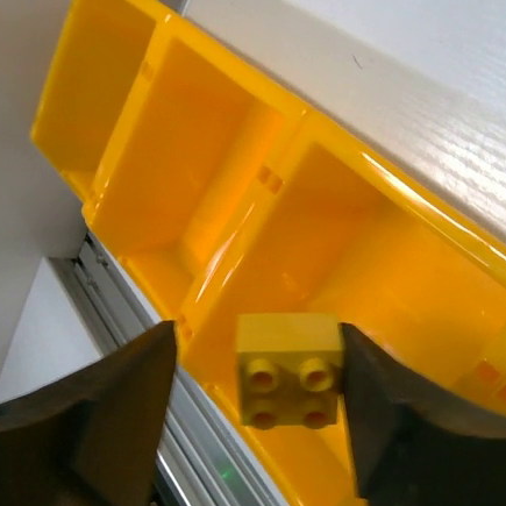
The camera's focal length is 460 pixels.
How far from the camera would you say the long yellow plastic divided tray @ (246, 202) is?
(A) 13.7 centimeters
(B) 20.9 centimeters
B
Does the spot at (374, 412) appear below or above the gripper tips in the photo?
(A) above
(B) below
B
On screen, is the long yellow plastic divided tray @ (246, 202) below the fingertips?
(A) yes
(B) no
B
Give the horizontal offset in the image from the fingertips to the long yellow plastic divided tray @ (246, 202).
0.7 centimeters to the left
